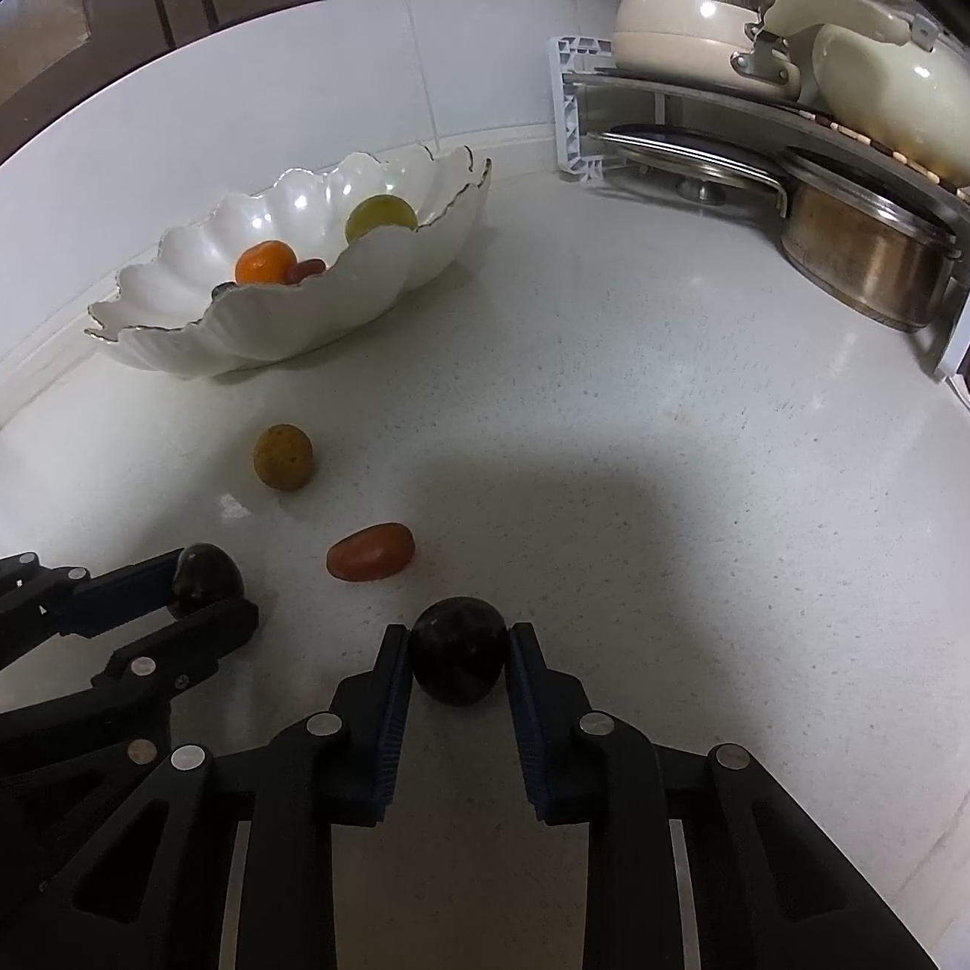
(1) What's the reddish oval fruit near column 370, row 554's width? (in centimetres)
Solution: ~1.7 cm
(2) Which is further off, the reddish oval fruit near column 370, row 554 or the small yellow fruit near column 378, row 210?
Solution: the small yellow fruit
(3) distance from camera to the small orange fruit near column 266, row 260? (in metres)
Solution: ~0.258 m
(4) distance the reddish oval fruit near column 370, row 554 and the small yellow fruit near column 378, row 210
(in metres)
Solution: ~0.226 m
